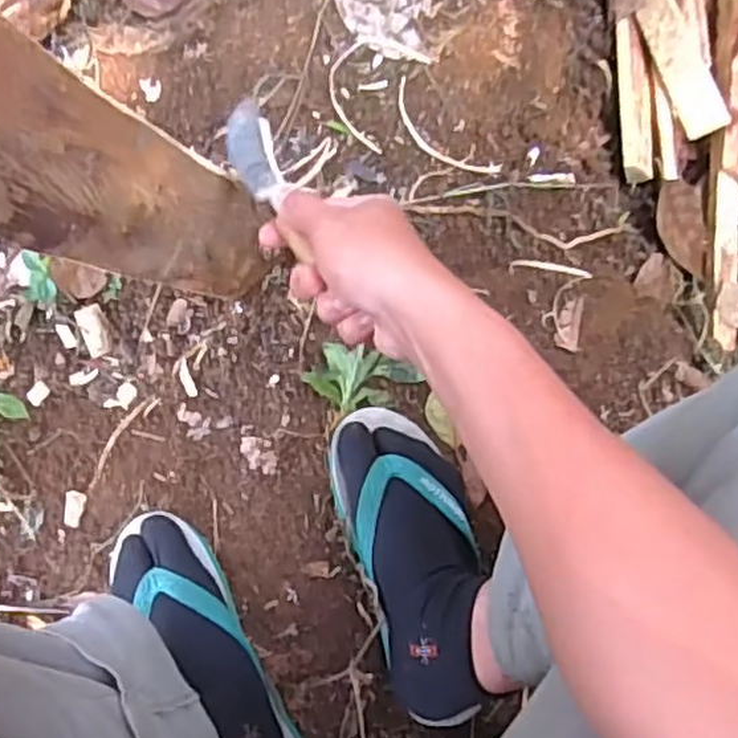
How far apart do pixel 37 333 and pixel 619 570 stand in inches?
22.94

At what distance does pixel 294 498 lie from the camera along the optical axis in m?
0.678

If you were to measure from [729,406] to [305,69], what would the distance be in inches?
19.99

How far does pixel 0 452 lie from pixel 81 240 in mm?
358

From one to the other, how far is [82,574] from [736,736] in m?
0.571

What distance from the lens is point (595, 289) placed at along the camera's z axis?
0.776m

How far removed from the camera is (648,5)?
34.50 inches

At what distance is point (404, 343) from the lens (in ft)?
1.392

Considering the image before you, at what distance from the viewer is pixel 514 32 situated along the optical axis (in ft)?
2.540

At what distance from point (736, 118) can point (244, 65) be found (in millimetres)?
493

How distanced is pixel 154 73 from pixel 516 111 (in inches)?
13.13

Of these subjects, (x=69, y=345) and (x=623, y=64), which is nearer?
(x=69, y=345)

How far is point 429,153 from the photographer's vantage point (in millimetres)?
736

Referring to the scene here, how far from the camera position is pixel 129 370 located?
0.704 meters

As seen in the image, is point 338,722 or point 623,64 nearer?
point 338,722

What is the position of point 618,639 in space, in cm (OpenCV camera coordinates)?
(9.5, 10.5, 30.3)

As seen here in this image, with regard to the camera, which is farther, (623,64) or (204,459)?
(623,64)

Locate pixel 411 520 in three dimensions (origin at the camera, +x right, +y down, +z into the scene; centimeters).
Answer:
(3.2, 12.1, 62.5)

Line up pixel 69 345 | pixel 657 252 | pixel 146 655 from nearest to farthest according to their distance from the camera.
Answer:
pixel 146 655, pixel 69 345, pixel 657 252

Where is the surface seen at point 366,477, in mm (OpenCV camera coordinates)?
(-4, 89, 631)

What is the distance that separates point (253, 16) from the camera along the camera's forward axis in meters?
0.757

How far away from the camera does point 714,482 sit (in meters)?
0.362

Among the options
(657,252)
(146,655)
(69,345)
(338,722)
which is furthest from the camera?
(657,252)
